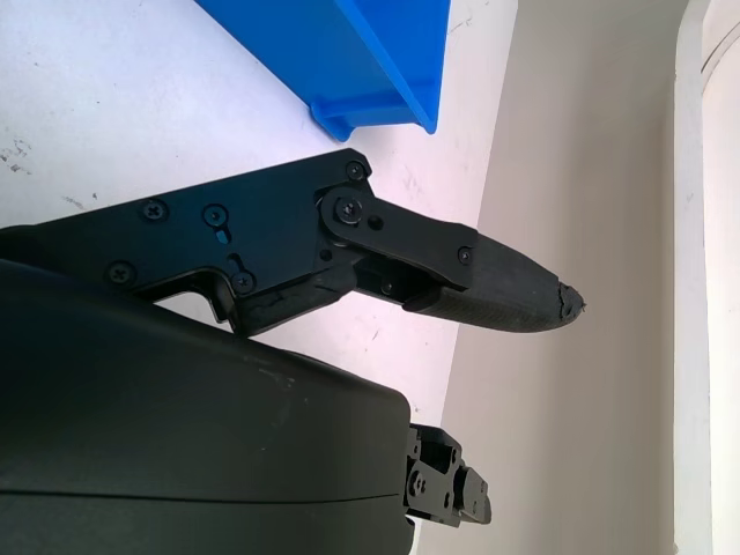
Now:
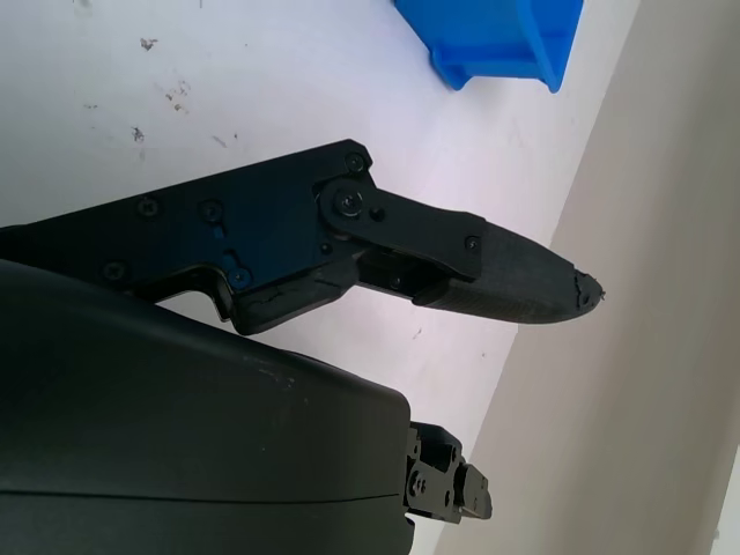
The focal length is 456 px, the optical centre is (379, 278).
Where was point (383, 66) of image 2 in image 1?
[262, 121]
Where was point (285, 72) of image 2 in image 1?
[152, 128]
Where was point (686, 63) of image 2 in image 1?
[553, 109]
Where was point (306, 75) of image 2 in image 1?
[178, 131]
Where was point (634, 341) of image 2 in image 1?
[558, 363]
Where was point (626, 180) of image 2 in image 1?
[523, 215]
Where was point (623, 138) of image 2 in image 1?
[514, 178]
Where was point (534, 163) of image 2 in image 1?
[435, 207]
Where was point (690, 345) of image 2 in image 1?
[608, 358]
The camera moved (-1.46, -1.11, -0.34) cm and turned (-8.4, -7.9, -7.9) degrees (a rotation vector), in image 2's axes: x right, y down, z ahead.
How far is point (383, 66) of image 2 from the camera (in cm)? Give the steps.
Match in image 1: (262, 121)
Lens distortion: small
With the camera's turn undone = (262, 121) rotated by (8.4, 7.9, 7.9) degrees = (350, 35)
Shift in x = 350 − 383 = -33 px
Pixels from centre = 350 − 379 = -29 px
Depth = (focal length × move right − pixels from centre × move ahead) / shift = (456 × (-1.46) − (-29) × (-0.34)) / (-33) = (-665.76 − 9.86) / (-33) = -675.62 / (-33) = 20.5 cm
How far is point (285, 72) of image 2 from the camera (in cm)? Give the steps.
Match in image 1: (152, 128)
Lens distortion: small
With the camera's turn undone = (152, 128) rotated by (8.4, 7.9, 7.9) degrees = (241, 34)
Shift in x = 241 − 285 = -44 px
Pixels from centre = 241 − 379 = -138 px
Depth = (focal length × move right − pixels from centre × move ahead) / shift = (456 × (-1.46) − (-138) × (-0.34)) / (-44) = (-665.76 − 46.92) / (-44) = -712.68 / (-44) = 16.2 cm
